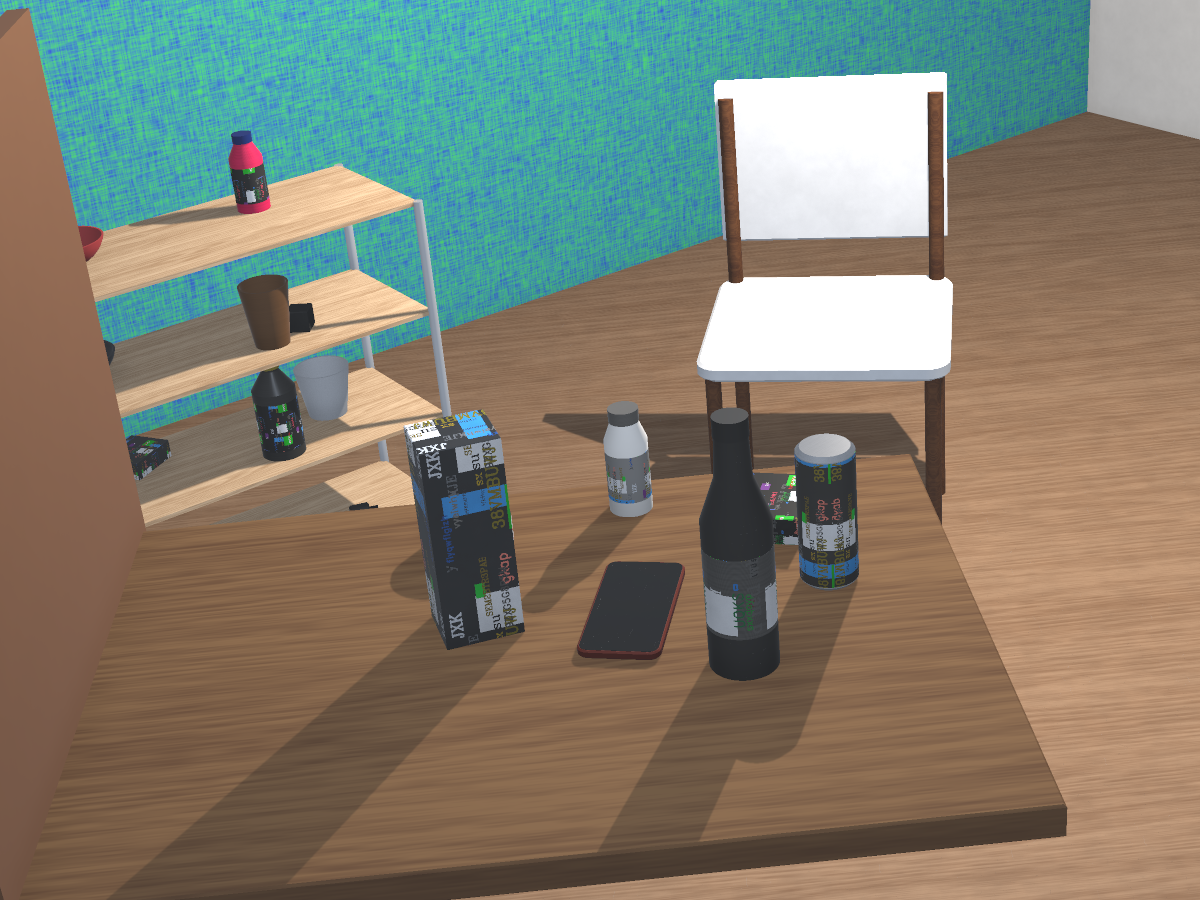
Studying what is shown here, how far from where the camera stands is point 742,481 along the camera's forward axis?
149.8cm

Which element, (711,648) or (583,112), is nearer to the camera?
(711,648)

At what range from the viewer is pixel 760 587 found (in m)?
1.529

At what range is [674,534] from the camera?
1.795 meters

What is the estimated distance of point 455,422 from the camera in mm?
1609

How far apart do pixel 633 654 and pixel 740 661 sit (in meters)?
0.099

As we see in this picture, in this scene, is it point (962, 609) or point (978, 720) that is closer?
point (978, 720)

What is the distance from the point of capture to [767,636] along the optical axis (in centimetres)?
155.4

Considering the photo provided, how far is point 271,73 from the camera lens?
4.222 meters

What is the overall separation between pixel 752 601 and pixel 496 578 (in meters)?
0.236

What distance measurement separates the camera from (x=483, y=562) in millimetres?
1620

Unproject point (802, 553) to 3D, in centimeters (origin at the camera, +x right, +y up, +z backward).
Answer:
(18.0, -9.2, -167.6)

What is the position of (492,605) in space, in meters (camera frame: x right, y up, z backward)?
(-0.094, -0.136, -1.641)

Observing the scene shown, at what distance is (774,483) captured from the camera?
1810mm

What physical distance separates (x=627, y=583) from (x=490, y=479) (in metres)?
0.191

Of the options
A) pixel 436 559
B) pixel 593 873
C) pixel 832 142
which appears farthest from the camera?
pixel 832 142

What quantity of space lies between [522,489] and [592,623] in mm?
2276
